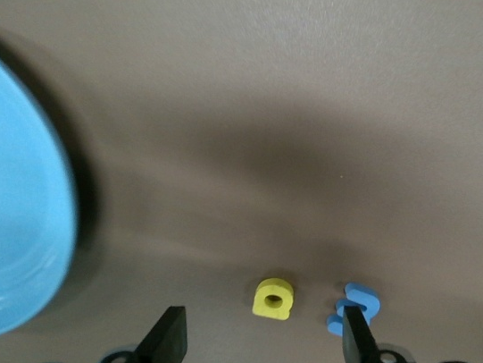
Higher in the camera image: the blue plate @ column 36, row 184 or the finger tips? The blue plate @ column 36, row 184
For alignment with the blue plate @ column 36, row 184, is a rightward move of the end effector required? No
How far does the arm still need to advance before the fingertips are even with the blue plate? About 3.5cm
